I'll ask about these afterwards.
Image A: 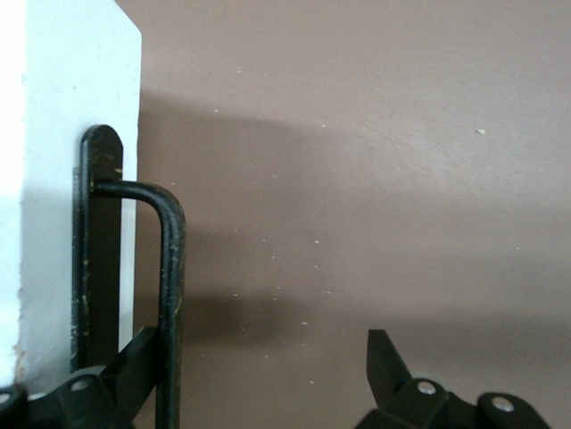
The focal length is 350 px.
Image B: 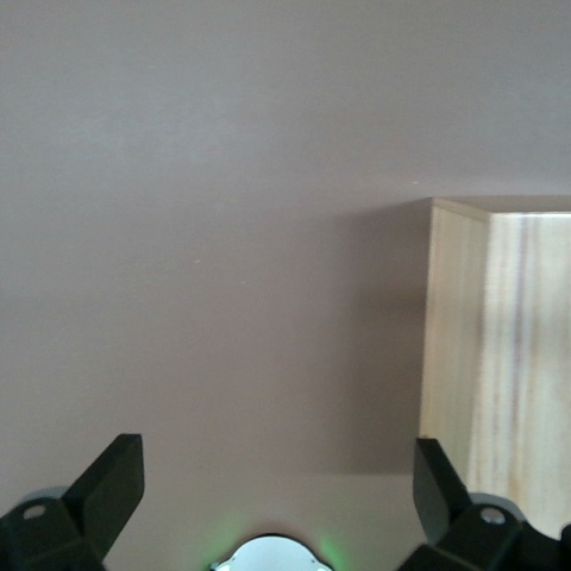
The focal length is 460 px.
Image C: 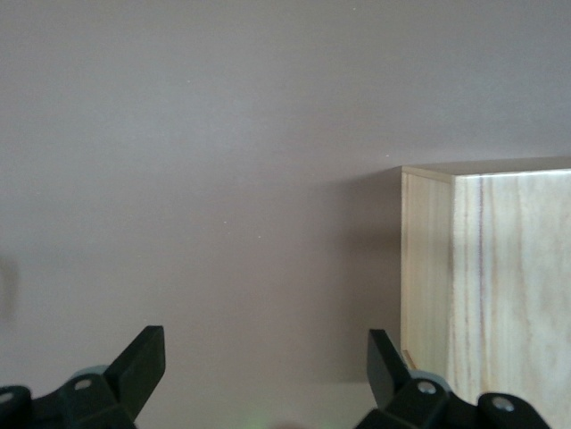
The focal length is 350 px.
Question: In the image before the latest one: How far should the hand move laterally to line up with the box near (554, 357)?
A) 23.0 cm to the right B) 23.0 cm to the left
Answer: A

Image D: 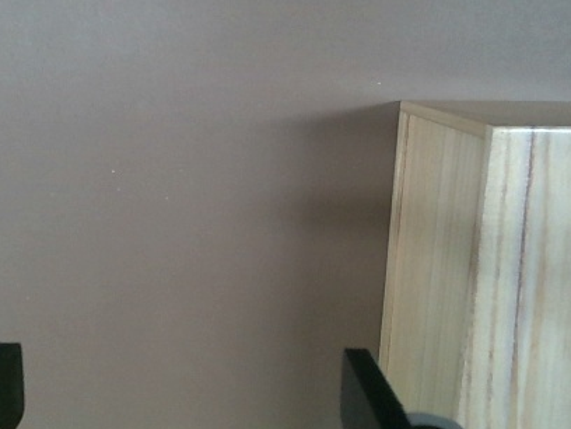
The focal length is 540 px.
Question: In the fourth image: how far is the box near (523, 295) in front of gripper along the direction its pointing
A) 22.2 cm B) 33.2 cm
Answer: A

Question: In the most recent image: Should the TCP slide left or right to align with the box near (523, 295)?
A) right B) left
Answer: A

